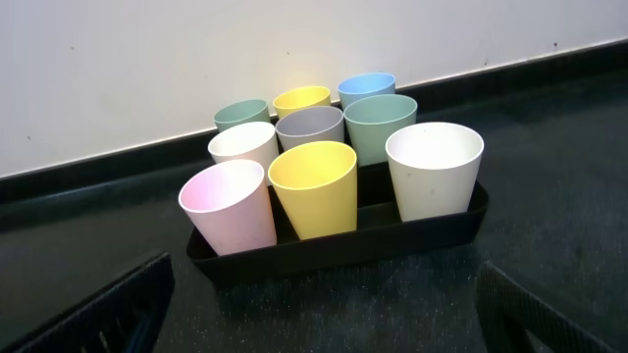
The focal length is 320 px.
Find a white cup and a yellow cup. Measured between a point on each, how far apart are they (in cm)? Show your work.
White cup: pixel (435, 150), depth ≈ 30.1 cm
Yellow cup: pixel (312, 175), depth ≈ 31.0 cm
Offset across the image ≈ 11.9 cm
Depth offset = 31.0 - 30.1 = 0.9 cm
Distance = √(offset across the image² + depth offset²) = √(11.9² + 0.9²) = 11.9 cm
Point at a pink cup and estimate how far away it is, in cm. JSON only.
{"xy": [223, 195], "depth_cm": 30.3}
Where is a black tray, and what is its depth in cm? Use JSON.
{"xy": [387, 236], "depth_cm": 26.6}
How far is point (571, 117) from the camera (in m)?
0.42
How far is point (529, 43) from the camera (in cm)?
48.3
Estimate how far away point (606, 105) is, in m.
0.43
